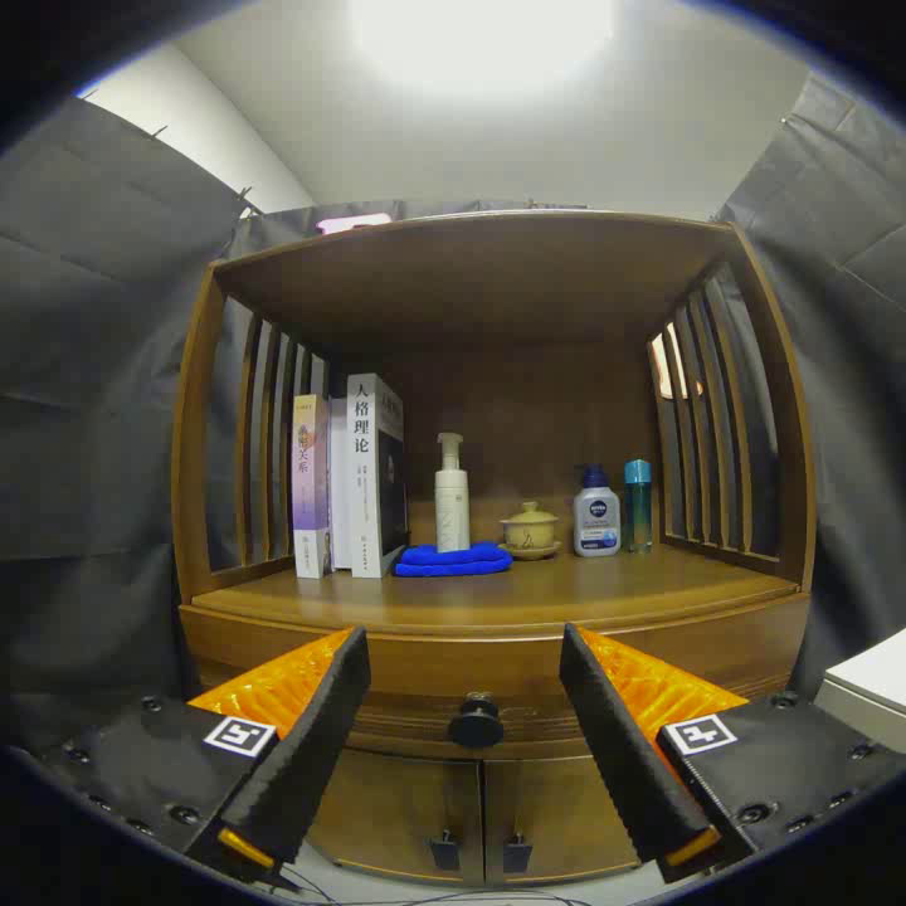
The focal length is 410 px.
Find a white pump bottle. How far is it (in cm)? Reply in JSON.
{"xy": [448, 480], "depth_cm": 52.3}
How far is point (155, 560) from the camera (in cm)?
65.9
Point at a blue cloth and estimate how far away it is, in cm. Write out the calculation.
Pixel: (477, 561)
Edges: (397, 562), (510, 557)
Size in pixels = √((510 - 397)² + (562 - 557)²) = 113 px
True size ≈ 12.7 cm
Distance = focal length · true size / size in pixels = 410 · 12.7 / 113 = 46.1 cm
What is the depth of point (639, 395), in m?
0.622
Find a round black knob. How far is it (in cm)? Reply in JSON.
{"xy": [477, 725], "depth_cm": 22.6}
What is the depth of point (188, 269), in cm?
79.6
